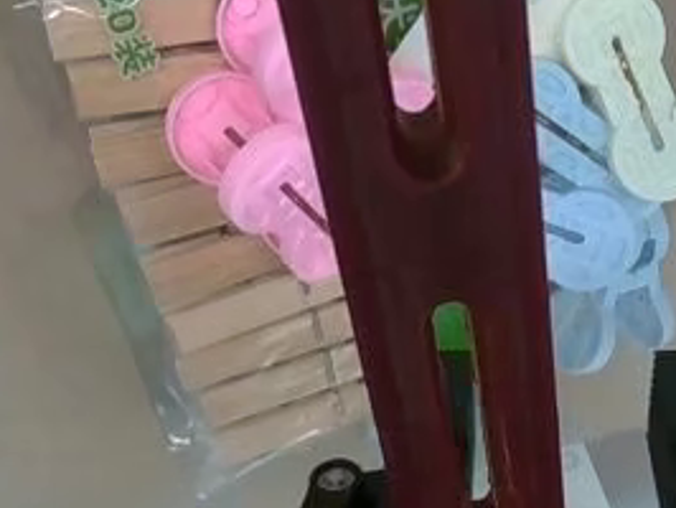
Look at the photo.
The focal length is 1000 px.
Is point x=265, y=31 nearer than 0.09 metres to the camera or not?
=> no
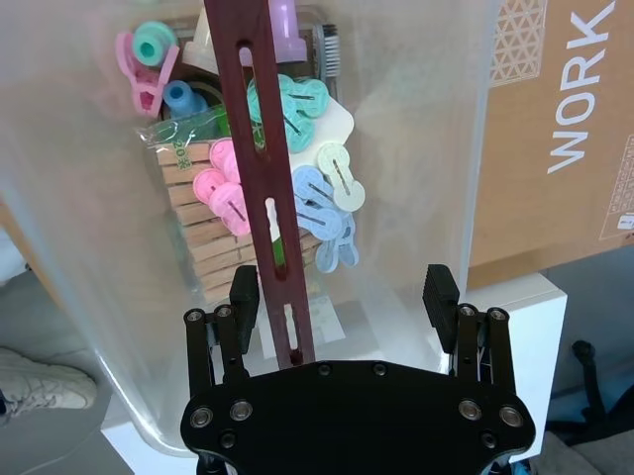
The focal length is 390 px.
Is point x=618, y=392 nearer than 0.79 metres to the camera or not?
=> no
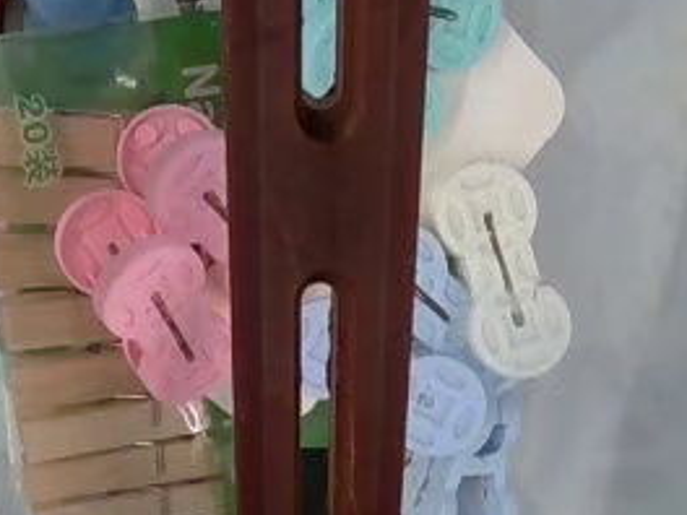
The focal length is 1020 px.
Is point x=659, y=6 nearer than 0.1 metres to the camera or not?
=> no
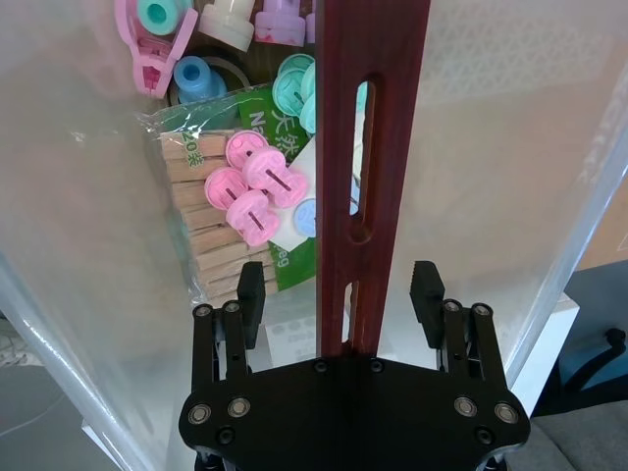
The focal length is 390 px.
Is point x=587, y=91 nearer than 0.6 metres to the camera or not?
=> yes
